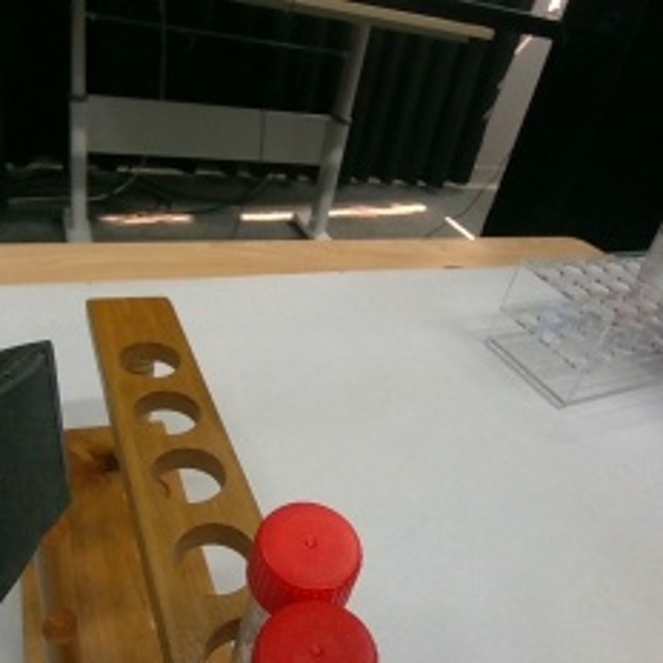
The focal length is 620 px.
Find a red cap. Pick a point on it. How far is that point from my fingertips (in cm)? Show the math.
Where the fingertips would meet: at (361, 385), depth ≈ 11.4 cm
Red cap: at (315, 647), depth ≈ 10.2 cm
Ahead = object depth - fingertip depth = 10.2 - 11.4 = -1.2 cm
Right of the fingertips ≈ -0.8 cm
Down from the fingertips ≈ 4.2 cm
Distance = √(ahead² + right² + down²) = √((-1.2)² + (-0.8)² + 4.2²) = 4.4 cm
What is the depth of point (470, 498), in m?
0.33
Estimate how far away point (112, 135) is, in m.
1.68
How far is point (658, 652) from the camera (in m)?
0.27
